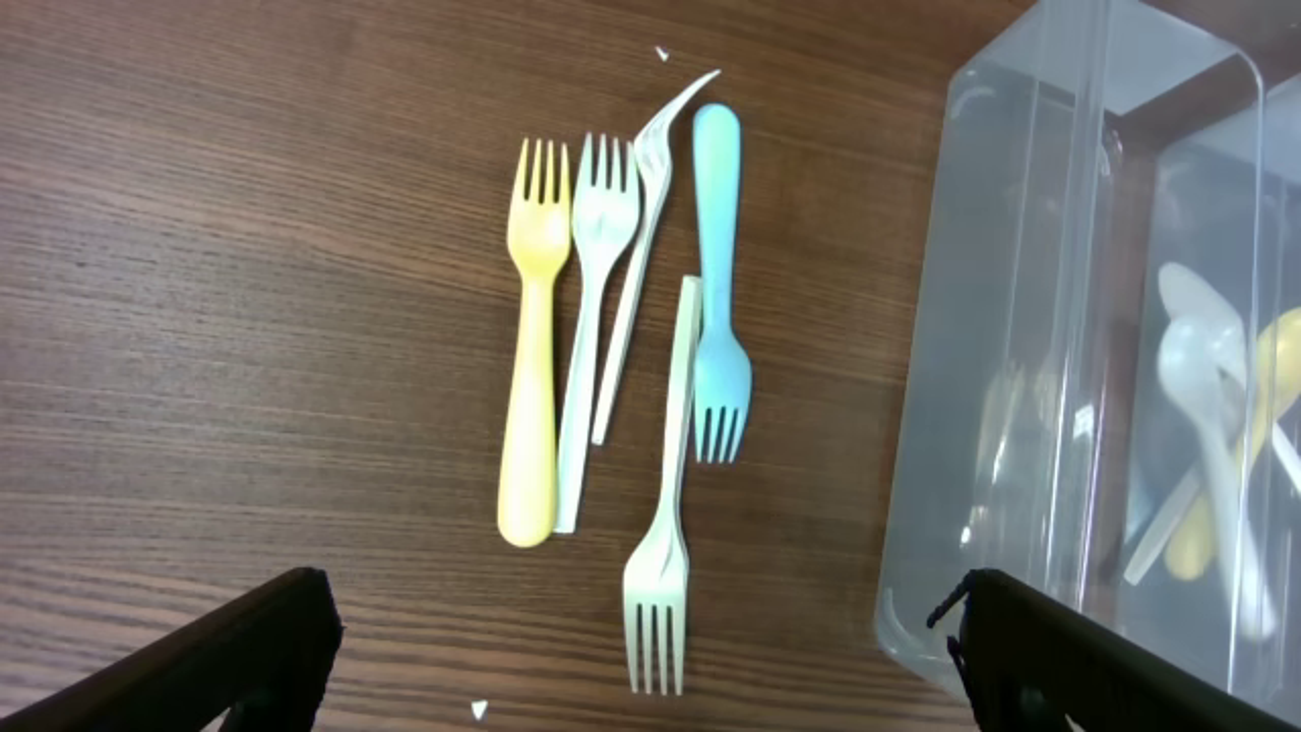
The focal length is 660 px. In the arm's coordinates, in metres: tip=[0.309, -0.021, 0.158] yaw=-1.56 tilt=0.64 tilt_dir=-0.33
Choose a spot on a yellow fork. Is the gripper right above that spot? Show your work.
Yellow fork: at (539, 210)
Going straight down, the gripper lands at: (544, 511)
Gap right in the image ≈ -0.006 m
Gap up in the image ≈ 0.120 m
Image right, in the arm's axes = (cos(yaw), sin(yaw)) = (cos(-1.56), sin(-1.56)) = (0.011, -1.000)
Image up, in the arm's axes = (-sin(yaw), cos(yaw)) = (1.000, 0.011)
Move = gap right × image right + gap up × image up = -0.006 × (0.011, -1.000) + 0.120 × (1.000, 0.011) = (0.120, 0.007) m
New position = tip + move = (0.309, -0.021) + (0.120, 0.007) = (0.429, -0.014) m
Distance to move = √(0.120² + 0.007²) = 0.120 m
Lined up (within 0.02 m)? 0.120 ≥ 0.02, so no
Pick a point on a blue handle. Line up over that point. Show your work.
Blue handle: at (716, 141)
Going straight down, the gripper lands at: (544, 511)
Gap right in the image ≈ 0.071 m
Gap up in the image ≈ 0.159 m
Image right, in the arm's axes = (cos(yaw), sin(yaw)) = (cos(-1.56), sin(-1.56)) = (0.011, -1.000)
Image up, in the arm's axes = (-sin(yaw), cos(yaw)) = (1.000, 0.011)
Move = gap right × image right + gap up × image up = 0.071 × (0.011, -1.000) + 0.159 × (1.000, 0.011) = (0.160, -0.069) m
New position = tip + move = (0.309, -0.021) + (0.160, -0.069) = (0.469, -0.090) m
Distance to move = √(0.160² + (-0.069)²) = 0.174 m
Lined up to begin with (within 0.02 m)? 0.174 ≥ 0.02, so no
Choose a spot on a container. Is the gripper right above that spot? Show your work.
Container: at (1119, 173)
Going straight down, the gripper lands at: (544, 511)
Gap right in the image ≈ 0.306 m
Gap up in the image ≈ 0.177 m
Image right, in the arm's axes = (cos(yaw), sin(yaw)) = (cos(-1.56), sin(-1.56)) = (0.011, -1.000)
Image up, in the arm's axes = (-sin(yaw), cos(yaw)) = (1.000, 0.011)
Move = gap right × image right + gap up × image up = 0.306 × (0.011, -1.000) + 0.177 × (1.000, 0.011) = (0.180, -0.304) m
New position = tip + move = (0.309, -0.021) + (0.180, -0.304) = (0.489, -0.325) m
Distance to move = √(0.180² + (-0.304)²) = 0.353 m
Lined up (within 0.02 m)? 0.353 ≥ 0.02, so no
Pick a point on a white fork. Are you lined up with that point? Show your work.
White fork: at (606, 196)
Going straight down, the gripper lands at: (544, 511)
Gap right in the image ≈ 0.020 m
Gap up in the image ≈ 0.126 m
Image right, in the arm's axes = (cos(yaw), sin(yaw)) = (cos(-1.56), sin(-1.56)) = (0.011, -1.000)
Image up, in the arm's axes = (-sin(yaw), cos(yaw)) = (1.000, 0.011)
Move = gap right × image right + gap up × image up = 0.020 × (0.011, -1.000) + 0.126 × (1.000, 0.011) = (0.126, -0.019) m
New position = tip + move = (0.309, -0.021) + (0.126, -0.019) = (0.435, -0.040) m
Distance to move = √(0.126² + (-0.019)²) = 0.127 m
Lined up (within 0.02 m)? 0.127 ≥ 0.02, so no
